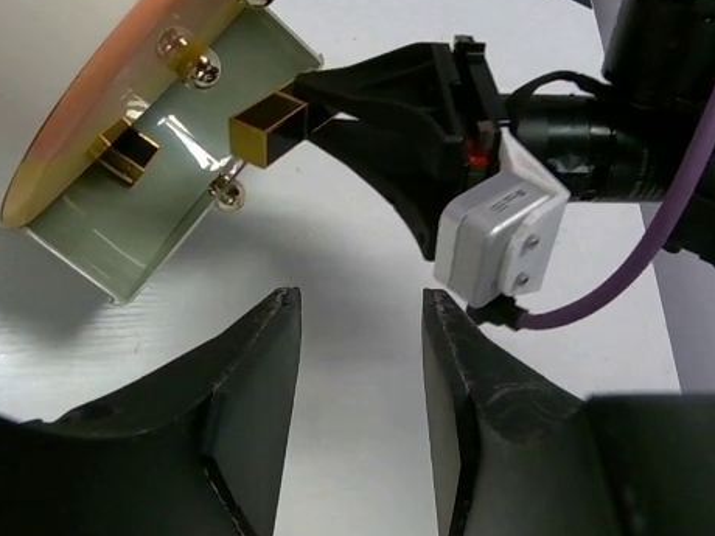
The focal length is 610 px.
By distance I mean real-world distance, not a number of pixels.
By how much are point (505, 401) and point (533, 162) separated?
179 millimetres

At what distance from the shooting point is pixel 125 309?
398 mm

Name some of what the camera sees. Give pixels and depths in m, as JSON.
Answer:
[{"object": "drawer", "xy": [160, 219], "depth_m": 0.342}]

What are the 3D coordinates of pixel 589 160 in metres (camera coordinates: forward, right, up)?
(0.287, 0.112, 0.052)

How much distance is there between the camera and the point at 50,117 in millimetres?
204

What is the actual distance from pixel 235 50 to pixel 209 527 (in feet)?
1.149

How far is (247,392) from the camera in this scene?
0.096m

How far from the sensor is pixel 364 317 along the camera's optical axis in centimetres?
50.1

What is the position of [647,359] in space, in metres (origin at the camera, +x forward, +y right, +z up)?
(0.718, 0.346, -0.109)

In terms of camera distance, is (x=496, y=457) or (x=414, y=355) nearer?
(x=496, y=457)

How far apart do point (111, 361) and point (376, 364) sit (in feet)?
0.666

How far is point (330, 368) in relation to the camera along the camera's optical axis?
1.553 ft

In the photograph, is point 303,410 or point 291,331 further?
point 303,410

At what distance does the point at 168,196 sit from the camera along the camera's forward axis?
0.349 meters

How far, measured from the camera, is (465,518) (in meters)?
0.070

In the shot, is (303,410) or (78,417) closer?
(78,417)

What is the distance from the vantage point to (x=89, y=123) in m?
0.231

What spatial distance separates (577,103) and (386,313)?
26.7 cm
